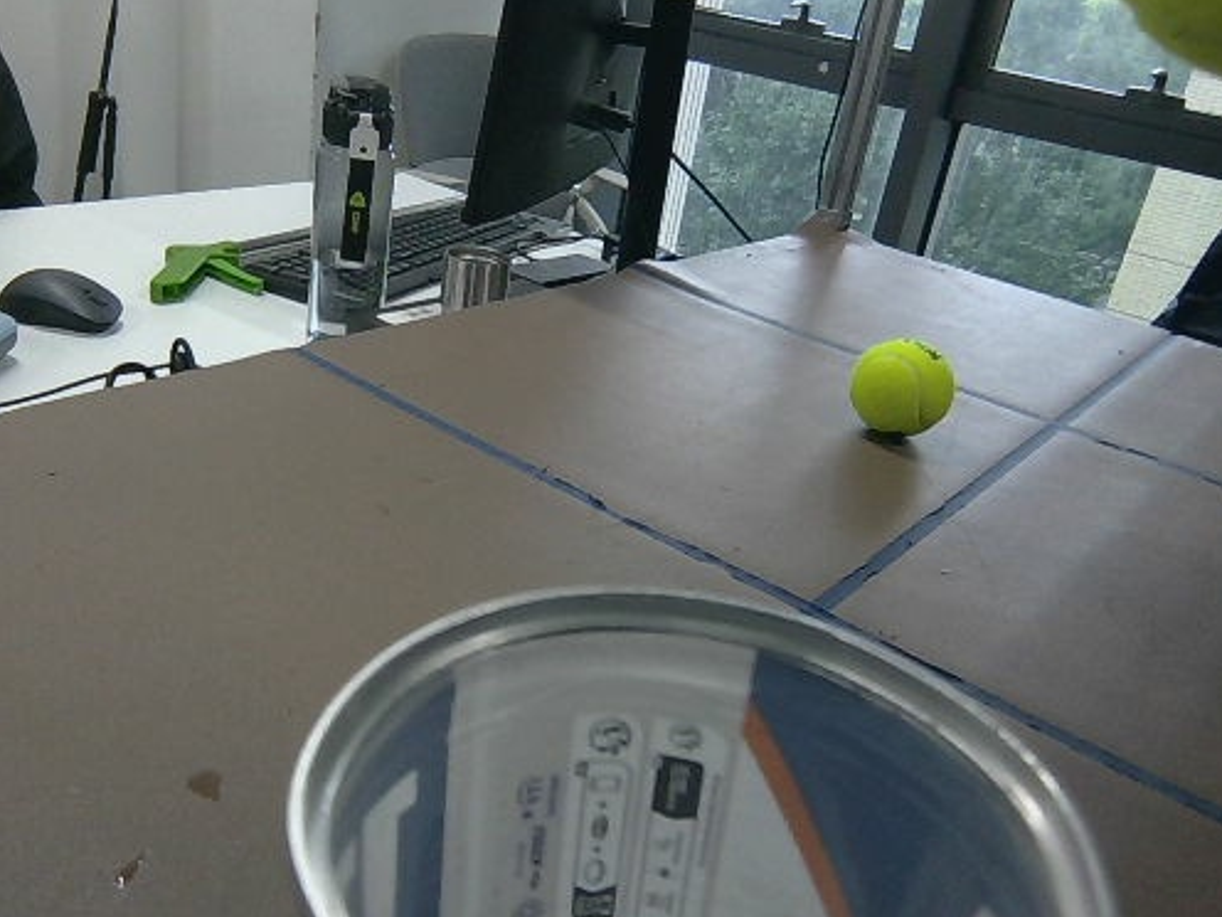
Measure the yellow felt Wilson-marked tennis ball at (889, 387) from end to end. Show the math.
Real size ≈ 6.6 cm
Edges: (851, 387), (954, 387)
Size in the image = 954 - 851 = 103 px
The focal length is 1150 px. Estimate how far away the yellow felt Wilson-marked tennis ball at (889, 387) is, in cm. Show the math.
Depth = focal length · real size / size in the image = 1150 · 6.6 / 103 = 73.7 cm
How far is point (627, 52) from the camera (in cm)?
119.2
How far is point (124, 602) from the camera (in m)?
0.486
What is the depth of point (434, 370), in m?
0.770
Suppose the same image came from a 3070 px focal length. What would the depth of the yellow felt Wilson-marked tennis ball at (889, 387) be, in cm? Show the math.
Depth = focal length · real size / size in the image = 3070 · 6.6 / 103 = 196.7 cm
